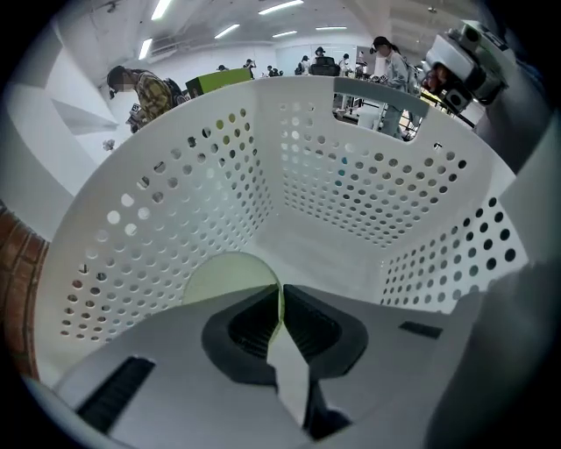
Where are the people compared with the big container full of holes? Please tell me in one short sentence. The people are beyond the far rim of the white basket, in the background.
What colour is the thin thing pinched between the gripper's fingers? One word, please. Green
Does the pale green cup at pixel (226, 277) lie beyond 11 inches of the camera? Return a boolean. false
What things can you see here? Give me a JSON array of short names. ["white perforated basket", "pale green rounded object", "gripper fingers", "people", "ceiling lights", "brick surface", "white walls"]
